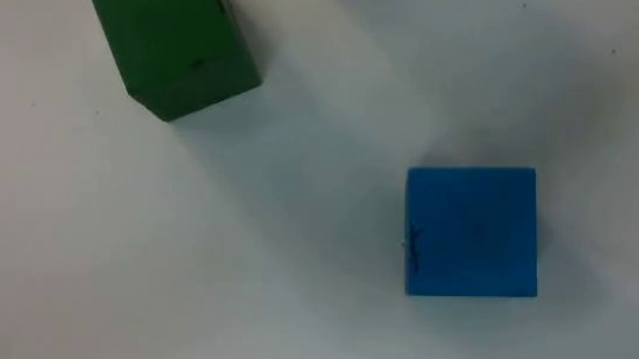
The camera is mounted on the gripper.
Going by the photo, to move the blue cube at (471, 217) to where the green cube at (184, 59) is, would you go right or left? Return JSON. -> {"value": "left"}
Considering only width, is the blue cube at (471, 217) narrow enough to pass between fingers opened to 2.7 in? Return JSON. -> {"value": true}
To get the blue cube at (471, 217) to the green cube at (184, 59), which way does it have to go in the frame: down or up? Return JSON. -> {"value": "up"}
